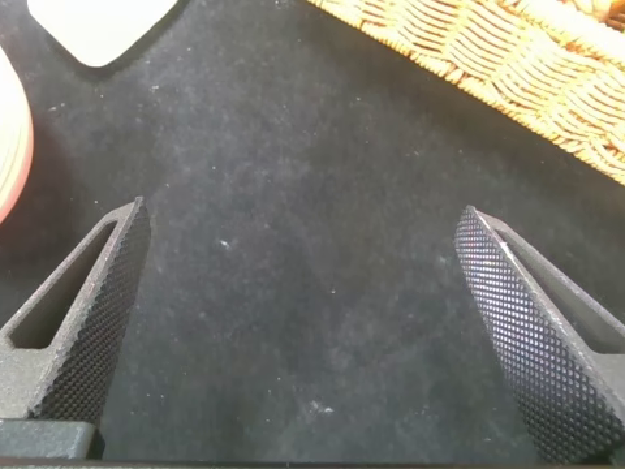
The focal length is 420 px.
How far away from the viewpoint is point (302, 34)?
24.6 centimetres

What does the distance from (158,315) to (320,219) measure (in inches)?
3.85

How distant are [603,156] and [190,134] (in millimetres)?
212

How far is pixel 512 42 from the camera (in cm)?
19.7

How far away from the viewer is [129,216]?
0.368 feet

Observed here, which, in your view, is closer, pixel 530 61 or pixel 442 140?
pixel 530 61

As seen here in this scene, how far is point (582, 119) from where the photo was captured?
20.9cm

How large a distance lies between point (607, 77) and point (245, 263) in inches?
6.91

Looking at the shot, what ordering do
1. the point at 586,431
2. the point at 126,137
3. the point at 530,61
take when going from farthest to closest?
the point at 126,137
the point at 530,61
the point at 586,431

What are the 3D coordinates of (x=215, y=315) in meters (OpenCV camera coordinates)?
(-0.050, 0.041, 0.211)

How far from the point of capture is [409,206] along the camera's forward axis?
225 mm

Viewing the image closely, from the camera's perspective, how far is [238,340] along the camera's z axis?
0.684 ft

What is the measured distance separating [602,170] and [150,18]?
0.863 feet

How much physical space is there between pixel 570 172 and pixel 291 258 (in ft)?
0.498

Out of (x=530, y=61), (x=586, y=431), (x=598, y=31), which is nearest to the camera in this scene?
(x=586, y=431)

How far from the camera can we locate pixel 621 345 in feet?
0.282

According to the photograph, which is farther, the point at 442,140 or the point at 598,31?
the point at 442,140

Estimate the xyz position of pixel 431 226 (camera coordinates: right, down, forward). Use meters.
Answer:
(0.060, -0.004, 0.223)

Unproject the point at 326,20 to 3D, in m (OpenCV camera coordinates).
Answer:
(0.007, -0.125, 0.249)

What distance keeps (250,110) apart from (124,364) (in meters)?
0.151

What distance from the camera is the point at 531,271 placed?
0.336 ft

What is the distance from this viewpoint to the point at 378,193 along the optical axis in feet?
0.744

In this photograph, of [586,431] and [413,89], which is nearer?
[586,431]
